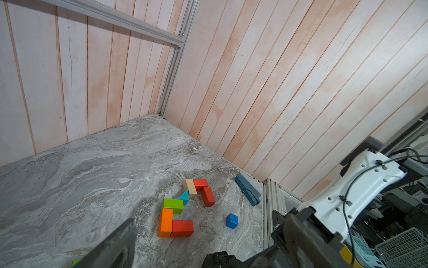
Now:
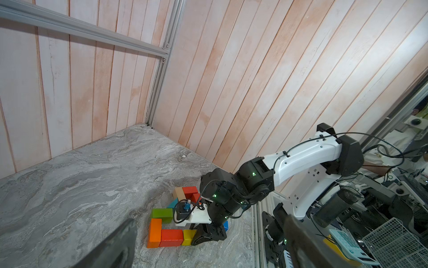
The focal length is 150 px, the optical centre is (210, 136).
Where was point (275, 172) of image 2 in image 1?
moved
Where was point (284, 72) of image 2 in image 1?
[305, 65]
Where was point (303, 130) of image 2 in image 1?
[322, 128]
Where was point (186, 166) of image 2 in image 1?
[196, 159]
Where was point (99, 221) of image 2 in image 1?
[111, 207]
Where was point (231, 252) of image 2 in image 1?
[240, 248]
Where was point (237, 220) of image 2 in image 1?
[246, 217]
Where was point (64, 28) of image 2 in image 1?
[83, 10]
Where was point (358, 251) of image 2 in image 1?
[373, 260]
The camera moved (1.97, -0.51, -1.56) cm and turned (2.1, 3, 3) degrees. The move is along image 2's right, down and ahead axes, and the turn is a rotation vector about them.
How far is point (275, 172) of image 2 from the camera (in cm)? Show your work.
Same point in image 1: it moved, so can't triangulate
Depth by eye: about 35.9 cm
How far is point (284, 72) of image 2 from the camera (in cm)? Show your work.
Same point in image 1: (305, 65)
Lens distortion: small, but non-square pixels can throw off triangulation
Depth by eye: about 68.3 cm
